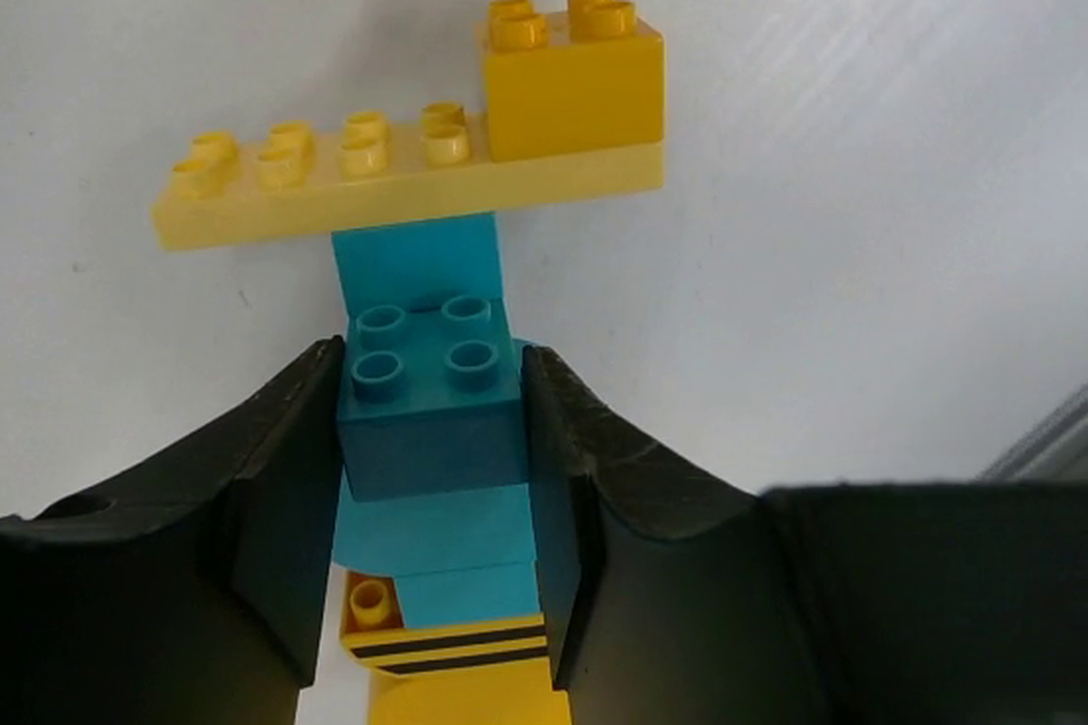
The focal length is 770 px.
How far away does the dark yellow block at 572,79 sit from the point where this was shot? 0.134 meters
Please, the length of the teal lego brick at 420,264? 0.031 meters
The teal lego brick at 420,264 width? 0.018 meters
